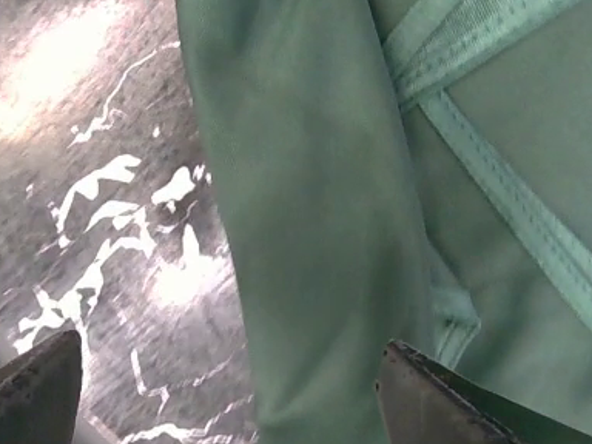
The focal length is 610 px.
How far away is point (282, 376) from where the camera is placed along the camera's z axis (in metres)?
0.18

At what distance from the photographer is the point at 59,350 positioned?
12.9 centimetres

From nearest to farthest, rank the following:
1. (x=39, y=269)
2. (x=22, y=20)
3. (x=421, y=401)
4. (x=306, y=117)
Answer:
(x=421, y=401) → (x=306, y=117) → (x=22, y=20) → (x=39, y=269)

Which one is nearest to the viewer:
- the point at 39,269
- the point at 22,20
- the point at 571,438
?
the point at 571,438

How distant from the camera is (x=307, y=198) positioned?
0.16 m

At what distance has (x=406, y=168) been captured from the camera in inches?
6.20

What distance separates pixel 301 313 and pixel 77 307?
0.08 meters

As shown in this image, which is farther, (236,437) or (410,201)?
(236,437)

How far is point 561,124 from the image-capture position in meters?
0.17

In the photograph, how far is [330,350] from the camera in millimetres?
172

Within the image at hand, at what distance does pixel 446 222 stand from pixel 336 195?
0.137 ft

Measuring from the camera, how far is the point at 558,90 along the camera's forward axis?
17.1 cm

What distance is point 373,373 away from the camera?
171mm

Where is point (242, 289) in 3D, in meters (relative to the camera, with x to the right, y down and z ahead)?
(-0.015, 0.019, 0.170)

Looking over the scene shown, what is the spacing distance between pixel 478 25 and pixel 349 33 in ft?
0.12

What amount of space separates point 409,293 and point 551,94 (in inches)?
2.57

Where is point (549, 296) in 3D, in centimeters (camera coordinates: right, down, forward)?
(7.5, 2.3, 18.6)

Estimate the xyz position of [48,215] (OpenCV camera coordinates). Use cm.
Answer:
(-8.1, -0.2, 19.2)

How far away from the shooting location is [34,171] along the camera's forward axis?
0.19 m

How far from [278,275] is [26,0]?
108 mm

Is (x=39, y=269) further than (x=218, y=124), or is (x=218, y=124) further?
(x=39, y=269)

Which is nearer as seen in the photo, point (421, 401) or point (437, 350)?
point (421, 401)

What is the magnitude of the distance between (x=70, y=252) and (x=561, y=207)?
0.15 meters
